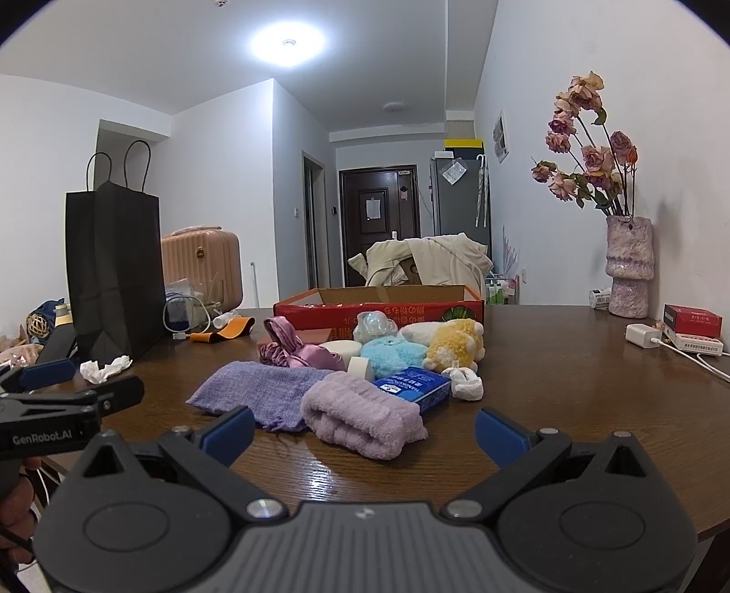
Which sits closer to the camera, the point at (611, 405) or the point at (515, 486), in this frame? Return JSON.
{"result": "point at (515, 486)"}
What's the depth to the point at (404, 508) in inches? Return JSON.
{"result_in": 2.3}
dist the point at (534, 459) to the point at (581, 226) in inches? Return JSON.
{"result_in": 50.8}
